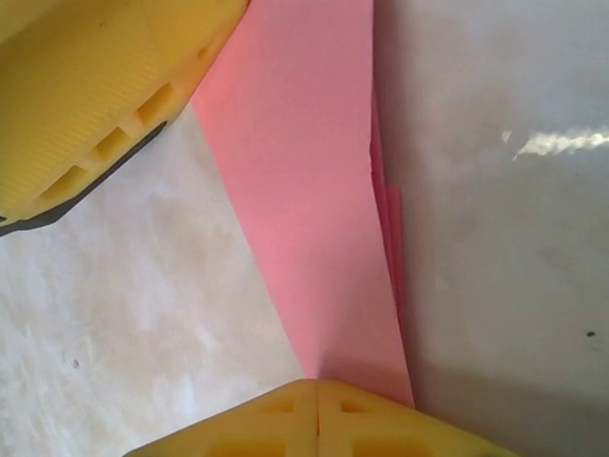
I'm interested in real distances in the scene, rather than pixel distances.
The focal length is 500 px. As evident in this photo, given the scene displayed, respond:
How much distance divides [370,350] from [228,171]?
4.6cm

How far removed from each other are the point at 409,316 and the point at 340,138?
3.1 cm

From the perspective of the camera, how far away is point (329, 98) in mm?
82

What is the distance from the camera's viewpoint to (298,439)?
6.9cm

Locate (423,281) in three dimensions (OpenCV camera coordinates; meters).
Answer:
(0.018, 0.008, 0.077)

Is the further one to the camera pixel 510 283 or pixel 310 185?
pixel 310 185

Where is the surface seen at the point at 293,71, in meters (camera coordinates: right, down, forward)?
(-0.002, -0.027, 0.086)

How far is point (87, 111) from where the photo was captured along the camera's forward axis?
3.31 inches

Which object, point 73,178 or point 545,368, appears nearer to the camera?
point 545,368

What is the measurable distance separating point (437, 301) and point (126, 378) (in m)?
0.112

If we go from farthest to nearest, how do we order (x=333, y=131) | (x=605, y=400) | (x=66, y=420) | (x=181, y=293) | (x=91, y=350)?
(x=66, y=420), (x=91, y=350), (x=181, y=293), (x=333, y=131), (x=605, y=400)

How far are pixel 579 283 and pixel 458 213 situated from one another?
0.018 meters

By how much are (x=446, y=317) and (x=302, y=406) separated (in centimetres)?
2.6

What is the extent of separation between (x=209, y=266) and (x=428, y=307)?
2.18 inches

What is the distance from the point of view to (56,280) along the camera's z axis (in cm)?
17.8

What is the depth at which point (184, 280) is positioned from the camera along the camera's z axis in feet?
0.402

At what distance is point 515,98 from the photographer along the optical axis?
0.208 ft

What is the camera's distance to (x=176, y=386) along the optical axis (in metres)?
0.133

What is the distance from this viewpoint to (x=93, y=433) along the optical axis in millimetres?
177

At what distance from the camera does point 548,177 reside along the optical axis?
0.062 meters

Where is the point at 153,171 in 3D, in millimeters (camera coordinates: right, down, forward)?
(-37, -14, 124)

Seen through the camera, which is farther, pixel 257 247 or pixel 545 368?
pixel 257 247

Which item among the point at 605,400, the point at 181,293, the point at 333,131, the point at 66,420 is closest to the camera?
the point at 605,400
